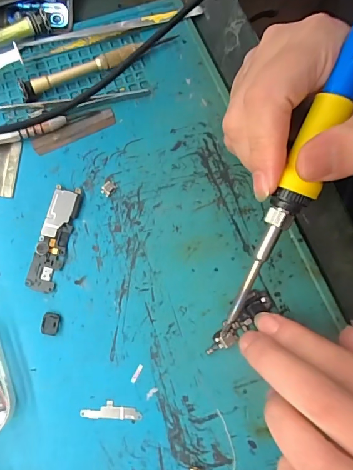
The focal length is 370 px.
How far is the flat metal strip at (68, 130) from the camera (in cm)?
24.6
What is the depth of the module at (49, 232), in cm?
22.4
